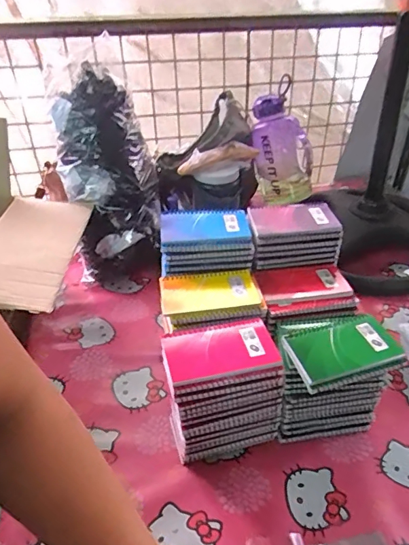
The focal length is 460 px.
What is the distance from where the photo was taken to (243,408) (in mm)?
548

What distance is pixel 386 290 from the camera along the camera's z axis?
873mm

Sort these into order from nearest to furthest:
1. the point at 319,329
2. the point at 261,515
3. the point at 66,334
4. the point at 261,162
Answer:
the point at 261,515 < the point at 319,329 < the point at 66,334 < the point at 261,162

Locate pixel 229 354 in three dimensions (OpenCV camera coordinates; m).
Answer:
(0.030, 0.099, 0.542)

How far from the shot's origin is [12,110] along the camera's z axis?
3.364 feet

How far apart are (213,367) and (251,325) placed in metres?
0.085

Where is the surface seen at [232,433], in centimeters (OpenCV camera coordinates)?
(3.7, 21.0, 57.7)

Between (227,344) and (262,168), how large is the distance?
2.117 ft

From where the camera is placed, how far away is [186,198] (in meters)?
1.030

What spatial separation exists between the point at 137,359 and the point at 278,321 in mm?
258

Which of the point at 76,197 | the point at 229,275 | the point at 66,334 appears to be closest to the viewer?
the point at 229,275

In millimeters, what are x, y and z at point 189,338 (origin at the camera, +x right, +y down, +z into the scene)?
(-18, 82, 564)

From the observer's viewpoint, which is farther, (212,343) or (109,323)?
(109,323)

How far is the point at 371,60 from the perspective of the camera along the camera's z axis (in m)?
1.088

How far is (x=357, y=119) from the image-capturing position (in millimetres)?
1206

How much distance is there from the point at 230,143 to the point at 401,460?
2.267 feet

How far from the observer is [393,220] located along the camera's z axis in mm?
943

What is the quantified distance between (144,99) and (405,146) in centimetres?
69.4

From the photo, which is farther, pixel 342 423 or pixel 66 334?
pixel 66 334

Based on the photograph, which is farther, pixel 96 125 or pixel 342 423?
pixel 96 125

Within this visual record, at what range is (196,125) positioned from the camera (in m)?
1.105

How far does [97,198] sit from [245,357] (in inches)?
18.64

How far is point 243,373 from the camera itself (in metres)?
0.521
